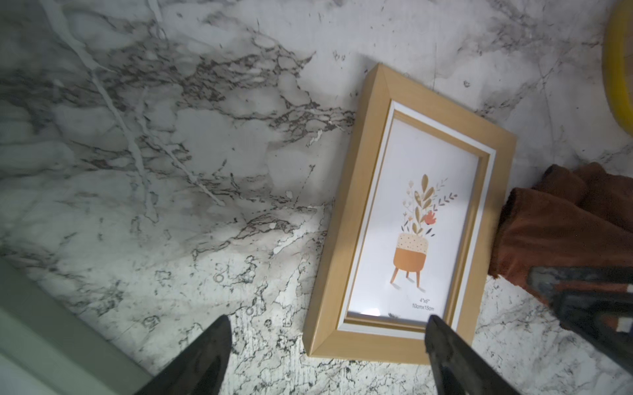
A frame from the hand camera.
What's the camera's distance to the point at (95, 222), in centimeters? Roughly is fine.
I'd say 13 cm.
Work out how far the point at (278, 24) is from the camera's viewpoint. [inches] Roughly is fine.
Depth: 6 in.
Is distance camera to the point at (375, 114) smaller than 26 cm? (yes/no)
Yes.
